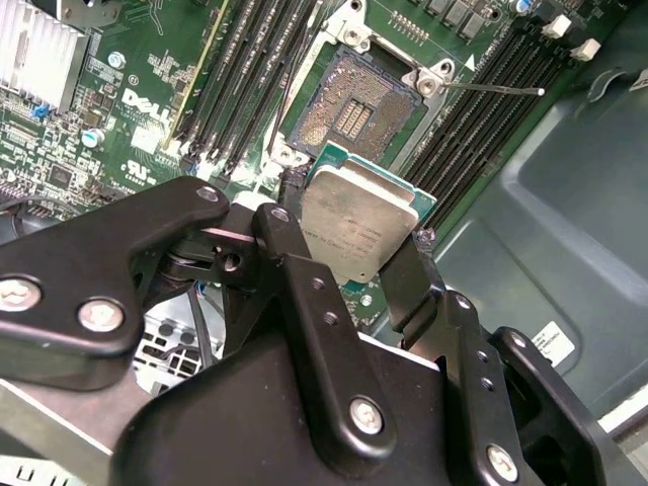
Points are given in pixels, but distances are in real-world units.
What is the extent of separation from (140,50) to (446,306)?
192mm

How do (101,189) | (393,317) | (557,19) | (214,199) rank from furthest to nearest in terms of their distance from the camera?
(101,189) > (557,19) > (393,317) > (214,199)

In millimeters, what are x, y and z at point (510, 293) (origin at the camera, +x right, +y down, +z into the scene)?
(89, 25, 188)

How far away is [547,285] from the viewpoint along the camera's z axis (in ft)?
0.563

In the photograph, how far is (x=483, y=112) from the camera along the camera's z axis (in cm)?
21.7

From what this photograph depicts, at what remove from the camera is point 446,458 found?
7.2cm

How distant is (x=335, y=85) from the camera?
20.9 centimetres

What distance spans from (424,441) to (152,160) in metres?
0.211

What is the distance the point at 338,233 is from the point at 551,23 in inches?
5.78

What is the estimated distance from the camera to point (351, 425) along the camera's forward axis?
0.195 ft

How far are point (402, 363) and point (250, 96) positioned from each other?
16.8 cm

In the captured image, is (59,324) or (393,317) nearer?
(59,324)

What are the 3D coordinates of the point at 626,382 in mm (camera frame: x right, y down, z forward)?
(96, 45, 125)

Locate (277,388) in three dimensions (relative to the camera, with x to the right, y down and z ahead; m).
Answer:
(-0.008, 0.025, 0.068)

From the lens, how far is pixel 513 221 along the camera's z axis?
20.9cm

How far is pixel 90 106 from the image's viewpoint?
214 millimetres

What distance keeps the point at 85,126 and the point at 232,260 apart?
16.5 cm

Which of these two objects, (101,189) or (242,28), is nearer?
(242,28)

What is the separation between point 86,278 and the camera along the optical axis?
0.218 feet

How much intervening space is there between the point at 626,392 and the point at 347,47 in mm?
182

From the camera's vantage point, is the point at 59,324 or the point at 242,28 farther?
the point at 242,28

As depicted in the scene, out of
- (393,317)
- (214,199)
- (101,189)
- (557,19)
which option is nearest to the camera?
(214,199)

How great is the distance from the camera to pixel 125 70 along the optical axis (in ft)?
0.675
